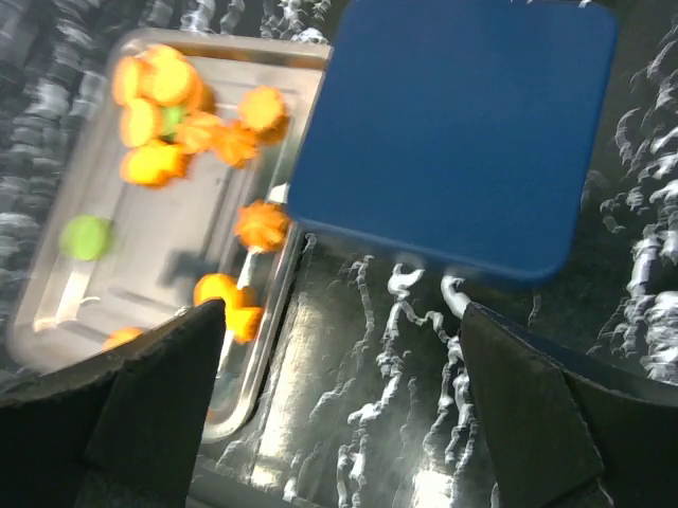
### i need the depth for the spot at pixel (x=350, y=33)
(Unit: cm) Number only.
29.3

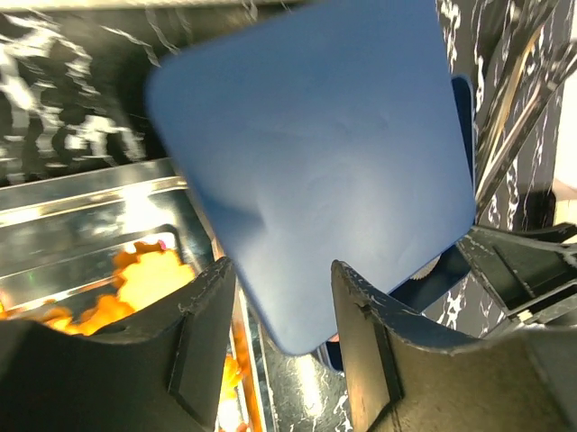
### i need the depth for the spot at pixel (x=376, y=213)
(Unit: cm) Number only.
21.8

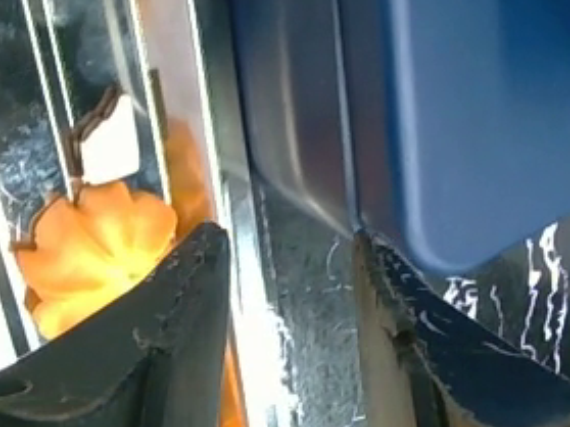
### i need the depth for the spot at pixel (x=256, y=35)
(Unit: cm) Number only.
19.0

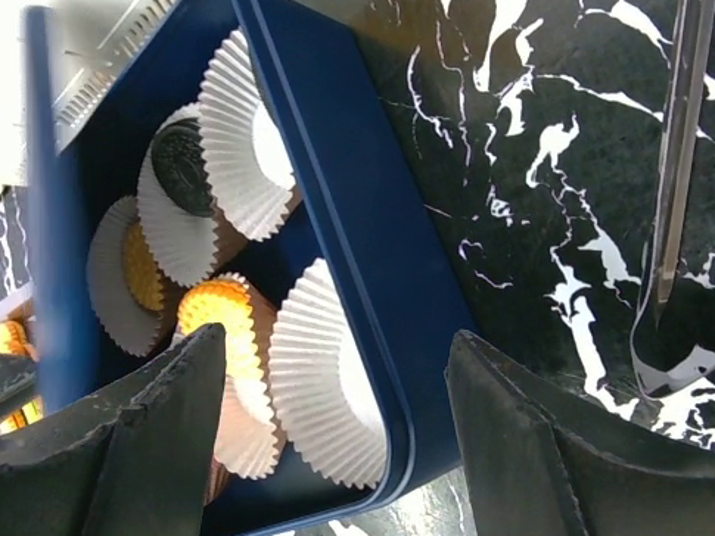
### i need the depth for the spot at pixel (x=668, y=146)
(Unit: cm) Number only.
15.8

